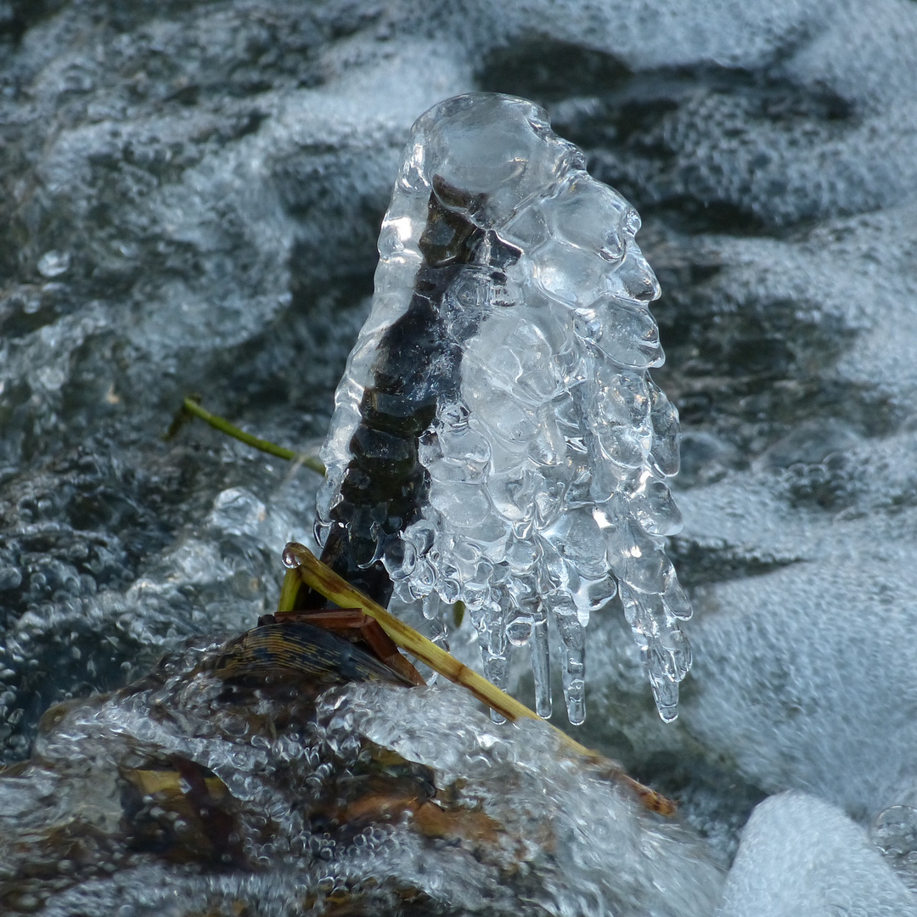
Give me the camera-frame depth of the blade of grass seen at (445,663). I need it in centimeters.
34.8
